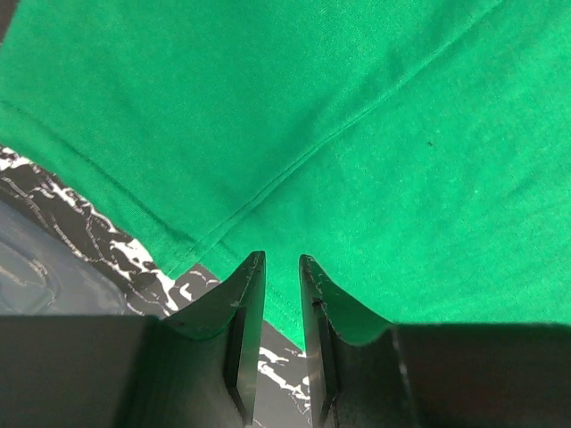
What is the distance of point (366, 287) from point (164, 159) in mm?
120

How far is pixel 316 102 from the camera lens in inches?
5.32

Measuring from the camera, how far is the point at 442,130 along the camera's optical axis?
0.444 feet

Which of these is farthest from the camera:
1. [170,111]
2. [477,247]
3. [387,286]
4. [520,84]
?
[387,286]

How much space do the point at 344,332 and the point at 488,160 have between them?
0.361 feet

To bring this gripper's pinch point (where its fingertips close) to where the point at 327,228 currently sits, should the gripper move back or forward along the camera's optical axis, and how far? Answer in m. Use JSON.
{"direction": "forward", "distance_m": 0.019}

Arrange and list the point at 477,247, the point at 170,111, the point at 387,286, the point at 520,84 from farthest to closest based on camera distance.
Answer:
the point at 387,286, the point at 477,247, the point at 170,111, the point at 520,84

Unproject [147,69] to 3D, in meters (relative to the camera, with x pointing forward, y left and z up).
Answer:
(0.134, 0.054, 0.057)

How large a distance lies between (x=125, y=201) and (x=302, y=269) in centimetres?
9.3

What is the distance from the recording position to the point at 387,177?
15.0 cm

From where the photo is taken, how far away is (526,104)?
0.409 ft

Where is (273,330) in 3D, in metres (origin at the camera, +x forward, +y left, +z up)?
(0.219, 0.008, -0.071)

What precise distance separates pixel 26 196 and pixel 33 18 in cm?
9.2

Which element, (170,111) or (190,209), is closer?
(170,111)

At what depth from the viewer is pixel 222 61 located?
12.8 cm

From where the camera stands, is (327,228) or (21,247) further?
(21,247)

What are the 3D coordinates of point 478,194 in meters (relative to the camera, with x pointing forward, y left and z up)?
(0.148, -0.082, 0.010)

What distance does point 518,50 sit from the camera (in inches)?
4.54

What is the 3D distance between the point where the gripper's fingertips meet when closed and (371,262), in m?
0.052

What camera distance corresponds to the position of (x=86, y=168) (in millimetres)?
161

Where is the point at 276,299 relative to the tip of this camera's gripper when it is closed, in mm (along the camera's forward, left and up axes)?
(53, 4, -28)

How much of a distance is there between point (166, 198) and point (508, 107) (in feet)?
0.487

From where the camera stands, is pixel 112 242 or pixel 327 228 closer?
pixel 327 228

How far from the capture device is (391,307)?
0.192m

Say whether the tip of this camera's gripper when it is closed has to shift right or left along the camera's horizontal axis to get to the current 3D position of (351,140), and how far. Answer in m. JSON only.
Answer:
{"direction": "right", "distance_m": 0.028}

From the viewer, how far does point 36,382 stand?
1.17 inches

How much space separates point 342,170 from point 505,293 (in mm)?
111
